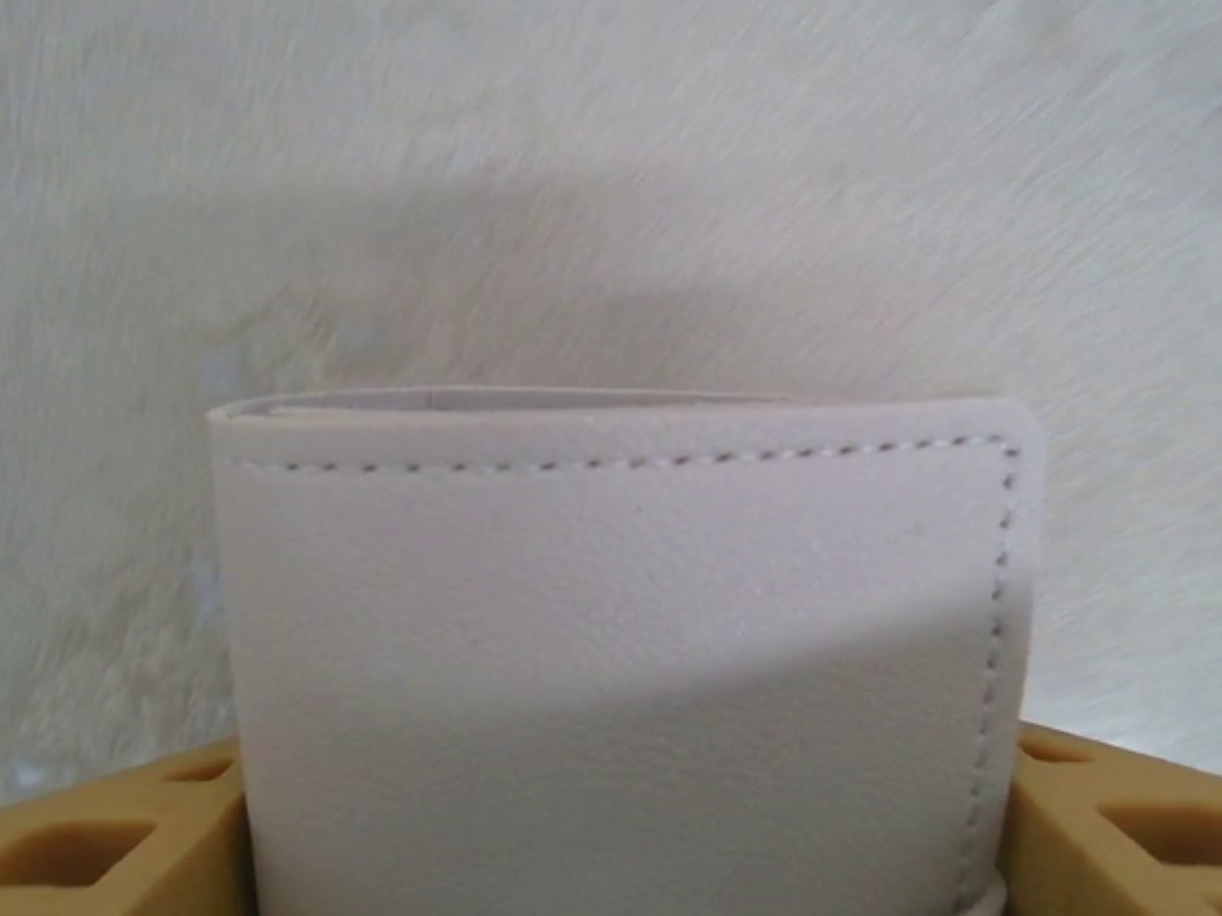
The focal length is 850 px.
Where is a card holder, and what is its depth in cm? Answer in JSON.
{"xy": [619, 669], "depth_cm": 5.5}
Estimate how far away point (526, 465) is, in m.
0.052
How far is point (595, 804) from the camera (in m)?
0.057
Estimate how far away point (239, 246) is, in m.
0.123
